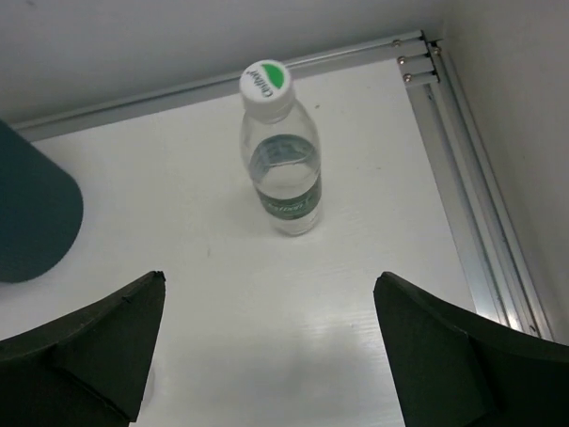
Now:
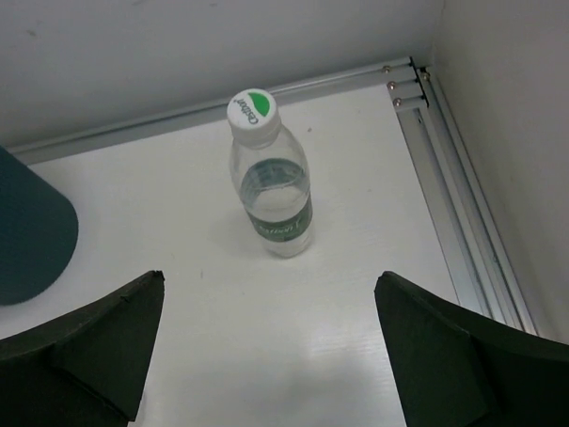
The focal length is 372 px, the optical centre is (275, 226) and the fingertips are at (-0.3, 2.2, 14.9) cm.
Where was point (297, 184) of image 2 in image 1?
[308, 162]
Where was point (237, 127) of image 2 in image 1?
[250, 100]
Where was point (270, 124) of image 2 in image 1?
[284, 98]
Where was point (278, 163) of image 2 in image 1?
[288, 139]
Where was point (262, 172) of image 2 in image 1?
[272, 148]
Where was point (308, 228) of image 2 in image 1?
[316, 205]
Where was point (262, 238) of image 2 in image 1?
[270, 215]
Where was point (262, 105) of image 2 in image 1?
[277, 77]
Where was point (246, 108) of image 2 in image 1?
[260, 80]
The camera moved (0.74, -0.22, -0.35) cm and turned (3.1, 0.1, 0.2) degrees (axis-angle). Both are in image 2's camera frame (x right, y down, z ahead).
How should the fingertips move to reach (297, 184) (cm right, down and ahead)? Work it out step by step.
Match in image 1: (308, 162)
Lens distortion: small
Without the rotation = (308, 162) rotated by (-3.1, -0.1, -0.2) degrees = (307, 182)
Disparity in x = 307 − 297 = 10 px
Pixels from centre = 307 − 275 = 32 px
Depth = (focal length × move right − pixels from centre × move ahead) ÷ disparity = (372 × 0.74 − 32 × (-0.35)) ÷ 10 = (275.28 − (-11.2)) ÷ 10 = 286.48 ÷ 10 = 28.6 cm
Right of the camera = (x − centre x) × depth ÷ focal length = (297 − 275) × 28.6 ÷ 372 = 1.7 cm
Down from the camera = (y − centre y) × depth ÷ focal length = (184 − 226) × 28.6 ÷ 372 = -3.2 cm
From the fingertips = (right, down, depth) − fingertips = (1.7, -3.2, 28.6) − (-0.3, 2.2, 14.9) = (2.0, -5.4, 13.7) cm
Would closing now pinch that exact spot? no
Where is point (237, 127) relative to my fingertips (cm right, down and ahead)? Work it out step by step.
Match in image 1: (250, 100)
Lens distortion: small
Without the rotation = (250, 100) rotated by (-3.1, -0.1, -0.2) degrees = (249, 122)
Disparity in x = 249 − 237 = 12 px
Pixels from centre = 249 − 275 = -26 px
Depth = (focal length × move right − pixels from centre × move ahead) ÷ disparity = (372 × 0.74 − (-26) × (-0.35)) ÷ 12 = (275.28 − 9.1) ÷ 12 = 266.18 ÷ 12 = 22.2 cm
Right of the camera = (x − centre x) × depth ÷ focal length = (237 − 275) × 22.2 ÷ 372 = -2.3 cm
Down from the camera = (y − centre y) × depth ÷ focal length = (127 − 226) × 22.2 ÷ 372 = -5.9 cm
From the fingertips = (right, down, depth) − fingertips = (-2.3, -5.9, 22.2) − (-0.3, 2.2, 14.9) = (-2.0, -8.1, 7.3) cm
Would closing now pinch that exact spot? no
